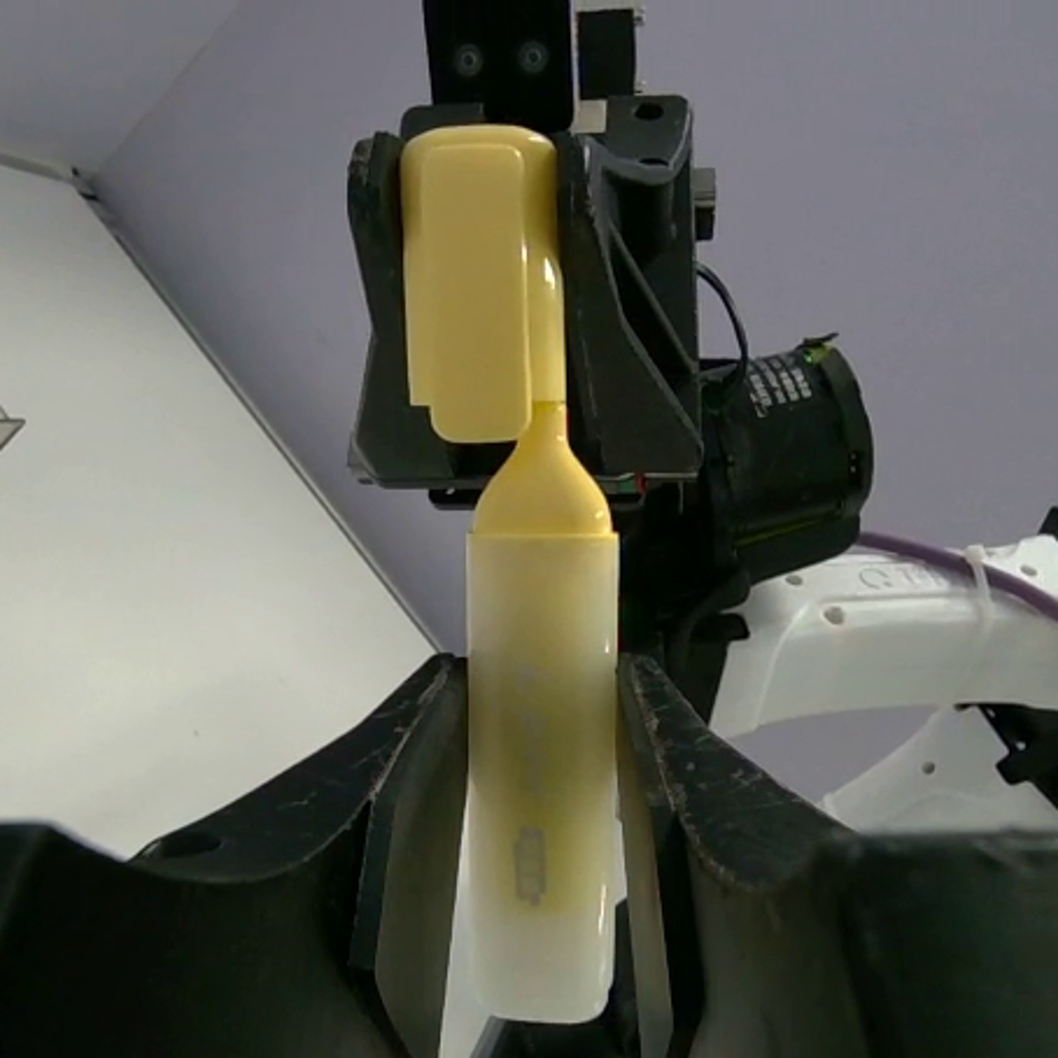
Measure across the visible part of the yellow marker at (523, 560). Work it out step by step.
Actual size ≈ 13.6 cm
Edge pixels: (478, 127), (572, 1022)
Apparent size = √((572 - 478)² + (1022 - 127)²) = 900 px
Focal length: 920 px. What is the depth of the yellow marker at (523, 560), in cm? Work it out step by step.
Distance from the camera = focal length × actual size / apparent size = 920 × 13.6 / 900 = 13.9 cm
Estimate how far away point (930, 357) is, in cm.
69.5
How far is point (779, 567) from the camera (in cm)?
31.6
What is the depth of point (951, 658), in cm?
35.4
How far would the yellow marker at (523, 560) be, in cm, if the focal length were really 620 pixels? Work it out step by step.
Distance from the camera = focal length × actual size / apparent size = 620 × 13.6 / 900 = 9.4 cm
